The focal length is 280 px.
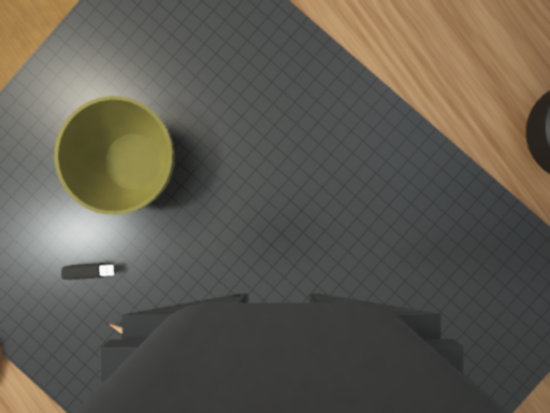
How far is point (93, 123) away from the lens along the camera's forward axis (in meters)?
0.24

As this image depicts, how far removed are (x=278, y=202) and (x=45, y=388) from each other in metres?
0.28

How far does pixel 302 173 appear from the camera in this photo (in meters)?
0.25

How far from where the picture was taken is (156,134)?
0.24m

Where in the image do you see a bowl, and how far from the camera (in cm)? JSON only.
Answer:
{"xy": [114, 155], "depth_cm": 25.0}

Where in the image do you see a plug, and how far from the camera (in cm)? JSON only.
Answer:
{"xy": [88, 271], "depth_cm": 24.3}

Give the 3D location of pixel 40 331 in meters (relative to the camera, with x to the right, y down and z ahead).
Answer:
(-0.217, 0.116, 0.255)

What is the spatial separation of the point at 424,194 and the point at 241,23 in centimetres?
22.9

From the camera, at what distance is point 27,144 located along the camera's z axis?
0.839 ft

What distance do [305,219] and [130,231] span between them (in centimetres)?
16.2

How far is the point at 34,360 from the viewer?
255 millimetres

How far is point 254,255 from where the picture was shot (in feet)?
0.83

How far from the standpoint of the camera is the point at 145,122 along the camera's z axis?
0.789 feet

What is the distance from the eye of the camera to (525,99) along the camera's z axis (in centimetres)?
25.0

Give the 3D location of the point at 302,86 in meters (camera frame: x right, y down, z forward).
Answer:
(0.025, -0.110, 0.252)

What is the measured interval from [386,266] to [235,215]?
145 mm
